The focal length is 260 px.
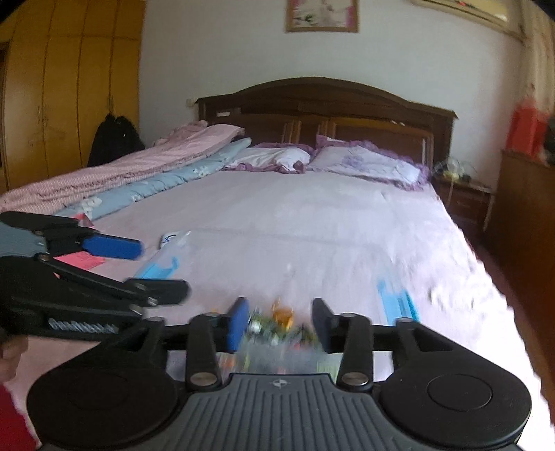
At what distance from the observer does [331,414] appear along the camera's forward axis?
4.5cm

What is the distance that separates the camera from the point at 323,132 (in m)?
1.772

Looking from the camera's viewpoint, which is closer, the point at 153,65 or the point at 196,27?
the point at 196,27

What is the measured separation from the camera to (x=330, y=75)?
5.491 feet

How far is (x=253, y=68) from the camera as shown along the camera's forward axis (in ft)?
6.038

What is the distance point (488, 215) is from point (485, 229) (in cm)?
11.2

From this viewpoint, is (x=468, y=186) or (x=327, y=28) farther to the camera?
(x=327, y=28)

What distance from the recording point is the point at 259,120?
191.3 centimetres

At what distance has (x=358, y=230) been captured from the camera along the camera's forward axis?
751 mm

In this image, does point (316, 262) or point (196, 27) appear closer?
point (316, 262)

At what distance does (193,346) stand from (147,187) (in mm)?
1225

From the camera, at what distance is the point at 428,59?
1335 millimetres

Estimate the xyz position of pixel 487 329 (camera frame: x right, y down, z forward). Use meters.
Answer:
(0.385, 0.163, 0.343)

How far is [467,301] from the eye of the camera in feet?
1.395

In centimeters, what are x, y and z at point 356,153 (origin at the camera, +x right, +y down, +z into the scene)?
(51.1, -59.0, 160.5)

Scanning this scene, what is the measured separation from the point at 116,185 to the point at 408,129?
1.836 metres

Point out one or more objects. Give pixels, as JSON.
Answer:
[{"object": "yellow wardrobe", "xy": [69, 86]}]

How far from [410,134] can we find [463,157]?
0.498 meters
